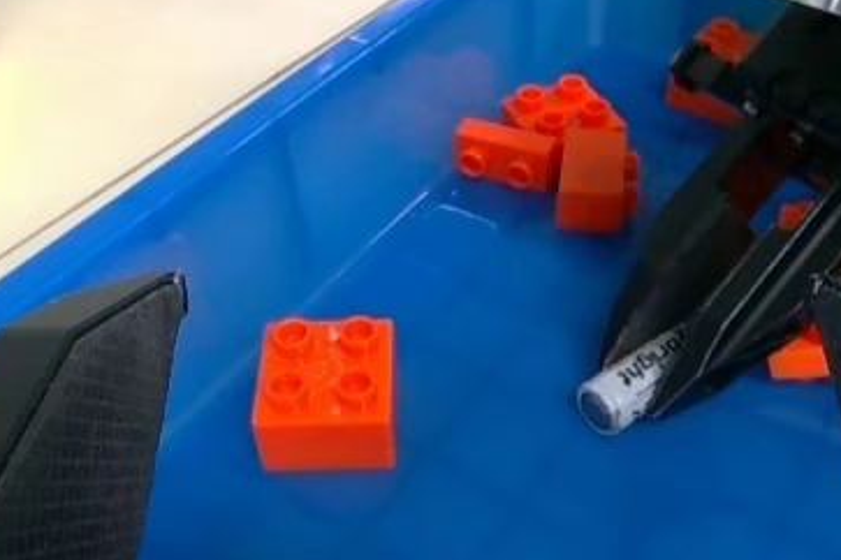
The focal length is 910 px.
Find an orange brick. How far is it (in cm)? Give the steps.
Position in the image: (325, 392)
Endpoints: (322, 322), (324, 467)
Size in the image = sqrt((324 - 322)**2 + (467 - 322)**2) = 145 px
Physical size ~ 3.4 cm
Distance from the camera = focal length * physical size / size in the image = 910 * 3.4 / 145 = 21.3 cm
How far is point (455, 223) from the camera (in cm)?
27.2
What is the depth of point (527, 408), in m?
0.221
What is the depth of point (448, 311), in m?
0.246
